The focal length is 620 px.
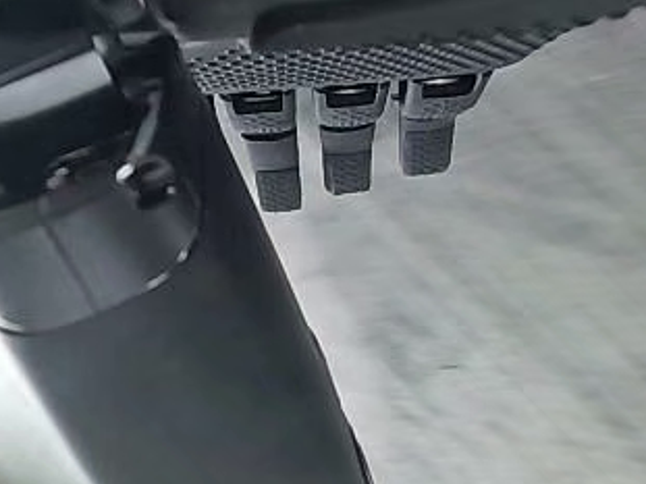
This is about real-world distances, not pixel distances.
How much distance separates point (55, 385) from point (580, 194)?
0.651 m

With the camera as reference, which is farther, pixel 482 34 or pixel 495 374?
pixel 495 374

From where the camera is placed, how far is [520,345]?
0.768 metres

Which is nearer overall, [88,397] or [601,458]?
[88,397]

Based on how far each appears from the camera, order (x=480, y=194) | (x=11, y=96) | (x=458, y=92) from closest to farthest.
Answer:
(x=11, y=96), (x=458, y=92), (x=480, y=194)

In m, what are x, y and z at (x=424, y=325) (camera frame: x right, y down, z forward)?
(0.128, 0.108, 0.829)

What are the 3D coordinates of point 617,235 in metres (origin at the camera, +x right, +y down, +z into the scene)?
(0.285, -0.005, 0.653)

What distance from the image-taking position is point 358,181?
17.4cm

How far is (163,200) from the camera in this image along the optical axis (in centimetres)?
6.9

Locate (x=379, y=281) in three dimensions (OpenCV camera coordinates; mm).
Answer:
(71, 53, 836)

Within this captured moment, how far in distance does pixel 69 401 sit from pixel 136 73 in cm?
3.9

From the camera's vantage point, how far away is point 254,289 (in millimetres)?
79

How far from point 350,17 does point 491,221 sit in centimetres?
67.2

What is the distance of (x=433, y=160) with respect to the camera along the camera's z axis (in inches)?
6.59

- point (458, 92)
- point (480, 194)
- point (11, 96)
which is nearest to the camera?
point (11, 96)

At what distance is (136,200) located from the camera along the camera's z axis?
2.62 inches

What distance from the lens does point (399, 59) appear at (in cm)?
9.2

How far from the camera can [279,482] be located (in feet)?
0.284

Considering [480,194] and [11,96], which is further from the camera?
[480,194]

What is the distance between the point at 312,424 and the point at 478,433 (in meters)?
0.834

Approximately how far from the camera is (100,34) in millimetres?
64

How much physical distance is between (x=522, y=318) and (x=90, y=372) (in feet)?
2.398
